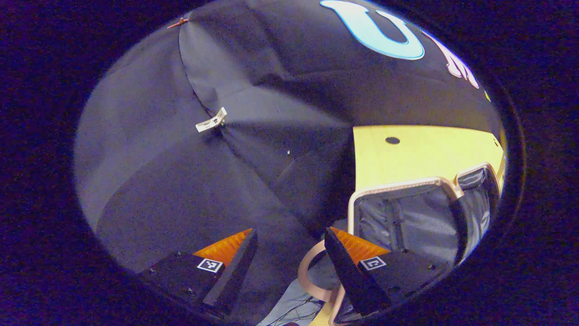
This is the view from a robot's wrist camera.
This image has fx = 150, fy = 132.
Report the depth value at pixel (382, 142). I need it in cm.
Approximately 43.2 cm.
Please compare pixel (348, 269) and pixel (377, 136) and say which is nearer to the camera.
Pixel (348, 269).
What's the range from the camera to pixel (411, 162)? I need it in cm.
Approximately 32.7 cm.
